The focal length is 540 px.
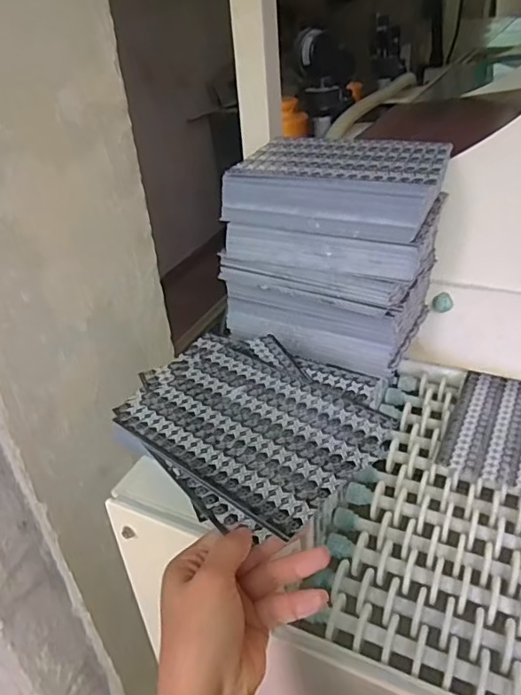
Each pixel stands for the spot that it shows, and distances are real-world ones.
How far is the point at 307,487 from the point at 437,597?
0.196 m

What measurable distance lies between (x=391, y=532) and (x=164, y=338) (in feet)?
1.704

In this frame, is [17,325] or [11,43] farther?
[17,325]

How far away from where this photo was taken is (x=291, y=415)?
1.489 feet

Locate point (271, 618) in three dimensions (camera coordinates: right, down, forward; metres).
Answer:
(0.007, 0.168, 0.334)

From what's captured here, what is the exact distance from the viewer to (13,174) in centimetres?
58.8

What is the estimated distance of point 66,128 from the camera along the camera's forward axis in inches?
25.52

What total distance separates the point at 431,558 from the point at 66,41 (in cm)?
68.5

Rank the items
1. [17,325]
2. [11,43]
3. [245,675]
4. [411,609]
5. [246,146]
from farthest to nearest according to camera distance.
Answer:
[246,146] → [17,325] → [11,43] → [411,609] → [245,675]

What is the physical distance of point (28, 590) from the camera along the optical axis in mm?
754

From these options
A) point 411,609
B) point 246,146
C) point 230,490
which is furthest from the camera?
point 246,146

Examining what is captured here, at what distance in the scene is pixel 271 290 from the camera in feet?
1.917

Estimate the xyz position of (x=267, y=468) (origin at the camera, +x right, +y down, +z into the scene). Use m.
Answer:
(0.005, 0.091, 0.406)

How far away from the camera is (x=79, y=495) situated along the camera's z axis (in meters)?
0.786

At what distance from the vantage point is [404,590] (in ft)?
1.608

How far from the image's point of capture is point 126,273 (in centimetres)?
79.7

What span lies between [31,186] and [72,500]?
43.4cm

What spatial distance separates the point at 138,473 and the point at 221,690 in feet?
0.703

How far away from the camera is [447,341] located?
69.8cm

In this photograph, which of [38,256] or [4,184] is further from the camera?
[38,256]

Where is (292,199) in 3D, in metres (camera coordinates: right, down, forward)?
(0.031, -0.141, 0.514)

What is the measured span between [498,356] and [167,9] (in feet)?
8.305

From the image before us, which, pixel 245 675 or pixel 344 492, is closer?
pixel 245 675
